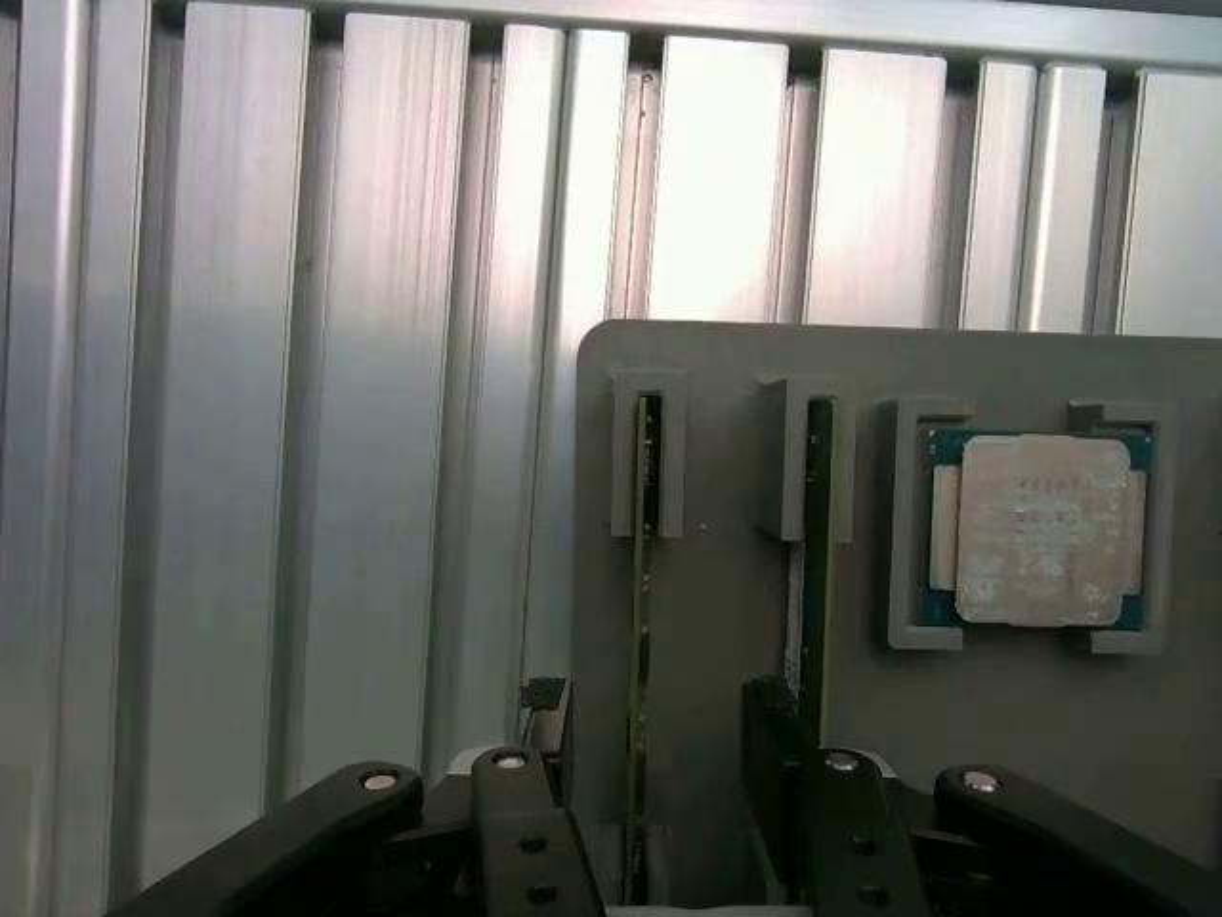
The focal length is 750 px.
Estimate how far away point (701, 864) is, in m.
0.182
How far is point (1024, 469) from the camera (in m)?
0.168
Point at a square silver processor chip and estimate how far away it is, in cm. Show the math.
Position in the image: (1045, 501)
Edges: (1041, 624), (1051, 436)
Span in the image = sqrt((1051 - 1041)**2 + (624 - 436)**2) = 188 px
Actual span ~ 4.3 cm
Depth = focal length * actual span / span in the image = 750 * 4.3 / 188 = 17.2 cm
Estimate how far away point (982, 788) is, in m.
0.097
